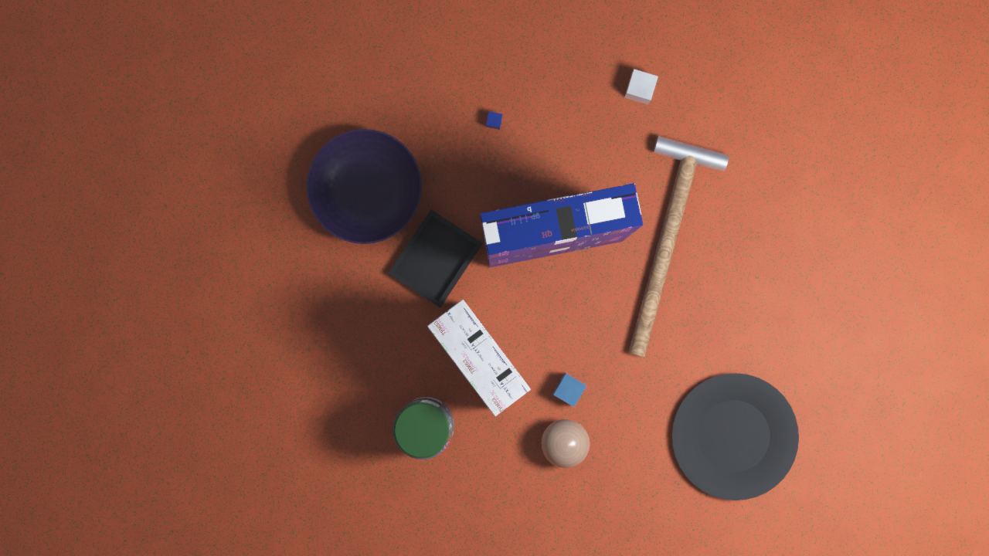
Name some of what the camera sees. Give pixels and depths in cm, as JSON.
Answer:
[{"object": "hammer", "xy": [671, 228], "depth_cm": 202.5}, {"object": "block", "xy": [569, 389], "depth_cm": 200.2}]

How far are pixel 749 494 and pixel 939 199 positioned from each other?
53.3 centimetres

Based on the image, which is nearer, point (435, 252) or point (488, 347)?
point (488, 347)

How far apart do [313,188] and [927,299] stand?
0.94m

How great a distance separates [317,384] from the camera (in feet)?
6.70

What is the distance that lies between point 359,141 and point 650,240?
1.520 ft

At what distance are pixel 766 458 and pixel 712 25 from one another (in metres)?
0.66

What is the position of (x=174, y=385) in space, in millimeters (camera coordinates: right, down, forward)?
(-483, 163, 2041)

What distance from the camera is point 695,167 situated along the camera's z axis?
2.04 meters

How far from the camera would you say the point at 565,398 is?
2.00m

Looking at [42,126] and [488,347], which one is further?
[42,126]

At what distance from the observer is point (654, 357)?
204.1 centimetres

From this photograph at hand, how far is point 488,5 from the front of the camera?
2.07 meters

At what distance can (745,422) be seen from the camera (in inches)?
80.01

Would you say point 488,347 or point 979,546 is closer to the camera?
point 488,347

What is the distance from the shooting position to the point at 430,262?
6.711 ft

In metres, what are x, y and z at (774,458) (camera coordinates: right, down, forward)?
(0.419, 0.270, 2.024)

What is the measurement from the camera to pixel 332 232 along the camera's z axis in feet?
6.61
